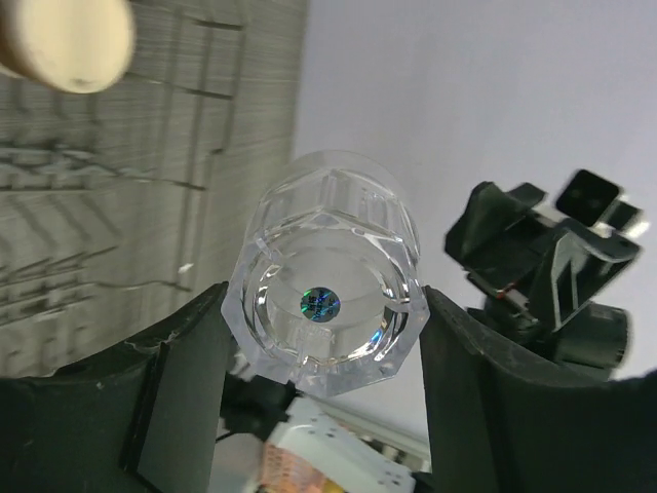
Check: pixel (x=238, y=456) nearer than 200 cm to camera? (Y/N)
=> Y
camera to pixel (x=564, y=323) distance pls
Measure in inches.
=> I'd say 10.6 in.
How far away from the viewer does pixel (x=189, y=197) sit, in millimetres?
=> That's 472 mm.
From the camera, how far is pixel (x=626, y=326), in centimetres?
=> Maybe 34.2 cm.
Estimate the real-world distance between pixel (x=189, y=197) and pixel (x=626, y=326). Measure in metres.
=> Roughly 0.457 m in a straight line.
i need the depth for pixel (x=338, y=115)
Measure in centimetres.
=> Around 70.4 cm.
